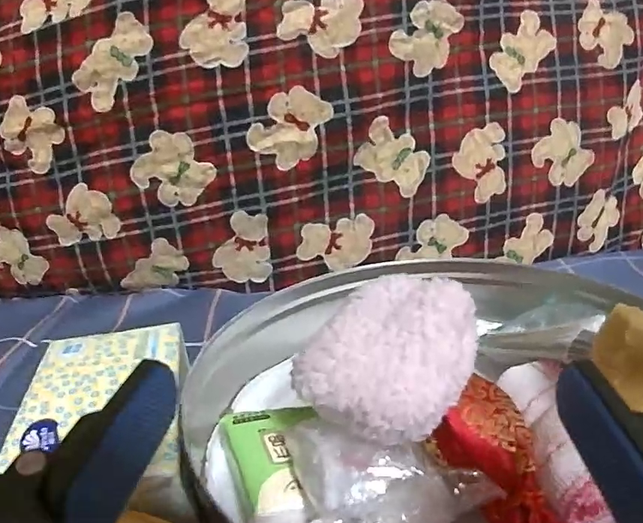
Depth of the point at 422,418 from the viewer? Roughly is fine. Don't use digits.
Sixteen centimetres

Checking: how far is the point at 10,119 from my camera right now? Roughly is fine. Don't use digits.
Thirty-five centimetres

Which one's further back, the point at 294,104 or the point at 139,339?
The point at 294,104

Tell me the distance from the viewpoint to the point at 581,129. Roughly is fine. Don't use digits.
Forty-two centimetres

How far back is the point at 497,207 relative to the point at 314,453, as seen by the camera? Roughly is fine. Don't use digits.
Twenty-seven centimetres

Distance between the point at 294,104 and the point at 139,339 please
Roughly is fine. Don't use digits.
Twenty-four centimetres

